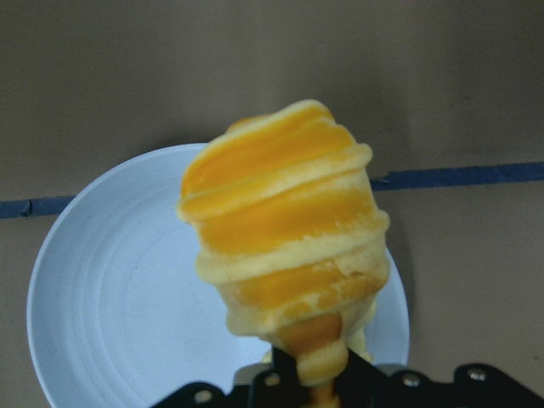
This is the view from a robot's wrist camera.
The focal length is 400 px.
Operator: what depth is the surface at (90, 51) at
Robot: Estimated at 21.3 centimetres.
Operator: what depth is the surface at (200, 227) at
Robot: Estimated at 12.0 centimetres.
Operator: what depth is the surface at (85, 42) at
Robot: Estimated at 21.3 centimetres.
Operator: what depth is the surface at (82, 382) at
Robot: Estimated at 22.6 centimetres.
